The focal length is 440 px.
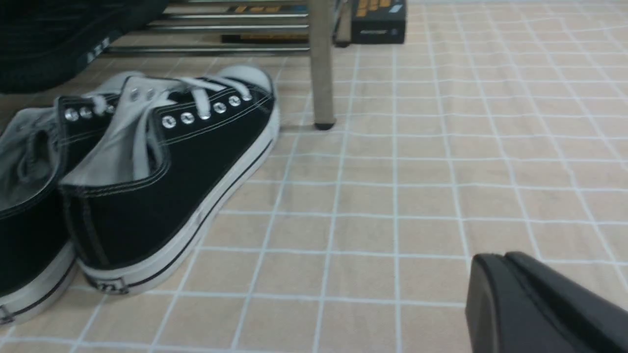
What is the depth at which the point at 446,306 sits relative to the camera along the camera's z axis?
280 mm

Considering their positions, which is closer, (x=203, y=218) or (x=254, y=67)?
(x=203, y=218)

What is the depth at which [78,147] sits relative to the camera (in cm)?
30.4

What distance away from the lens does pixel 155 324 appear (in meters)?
0.284

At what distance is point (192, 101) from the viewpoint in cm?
35.3

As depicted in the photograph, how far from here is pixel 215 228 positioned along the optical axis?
0.352 meters

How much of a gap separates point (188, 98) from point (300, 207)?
12.5 cm

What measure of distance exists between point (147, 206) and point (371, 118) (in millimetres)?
264

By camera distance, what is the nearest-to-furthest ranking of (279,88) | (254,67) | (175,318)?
(175,318) → (254,67) → (279,88)

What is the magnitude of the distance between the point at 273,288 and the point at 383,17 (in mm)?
445

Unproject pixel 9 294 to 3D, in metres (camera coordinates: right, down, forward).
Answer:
(-0.186, 0.070, 0.271)

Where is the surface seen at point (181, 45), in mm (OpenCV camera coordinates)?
(-190, -191, 637)

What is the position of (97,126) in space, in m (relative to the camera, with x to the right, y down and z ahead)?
(-0.158, -0.039, 0.327)

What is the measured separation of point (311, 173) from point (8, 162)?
0.759ft

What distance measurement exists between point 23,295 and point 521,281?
292 mm

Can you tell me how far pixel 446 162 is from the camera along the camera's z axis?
1.311 feet

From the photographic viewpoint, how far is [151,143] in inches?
12.62

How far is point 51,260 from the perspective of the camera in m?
0.285

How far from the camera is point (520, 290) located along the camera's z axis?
0.313 feet

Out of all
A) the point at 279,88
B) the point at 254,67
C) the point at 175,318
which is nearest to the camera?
the point at 175,318

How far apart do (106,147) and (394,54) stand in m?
0.407

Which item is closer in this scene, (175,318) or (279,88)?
(175,318)

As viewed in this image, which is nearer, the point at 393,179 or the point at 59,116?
the point at 59,116
